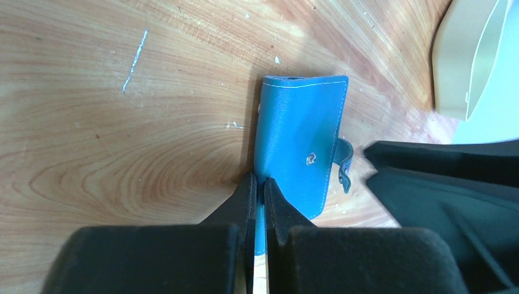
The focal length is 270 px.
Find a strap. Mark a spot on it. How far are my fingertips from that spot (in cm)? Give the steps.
Where the fingertips would meet: pixel (262, 182), depth ≈ 14.9 cm
Strap: pixel (343, 156), depth ≈ 18.6 cm
Ahead = object depth − fingertip depth = 18.6 − 14.9 = 3.7 cm
Right of the fingertips ≈ 5.6 cm
Down from the fingertips ≈ -1.4 cm
Total distance = √(ahead² + right² + down²) = √(3.7² + 5.6² + (-1.4)²) = 6.9 cm
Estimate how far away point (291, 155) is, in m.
0.151
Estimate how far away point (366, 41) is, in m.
0.194
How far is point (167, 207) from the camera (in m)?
0.120
